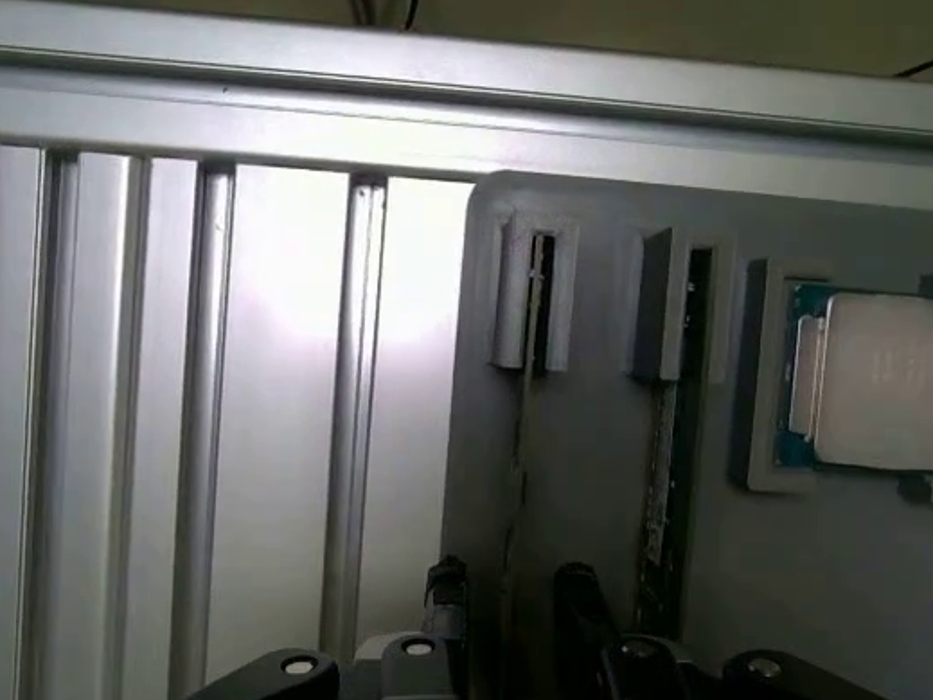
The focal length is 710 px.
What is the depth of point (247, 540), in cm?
18.8
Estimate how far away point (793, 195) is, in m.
0.186
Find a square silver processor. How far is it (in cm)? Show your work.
Location: (890, 371)
Endpoints: (880, 469), (898, 295)
Apparent span = √((898 - 880)² + (469 - 295)²) = 175 px
True span ≈ 4.2 cm
Depth = focal length · true span / apparent span = 710 · 4.2 / 175 = 17.0 cm
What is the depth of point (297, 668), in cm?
10.0
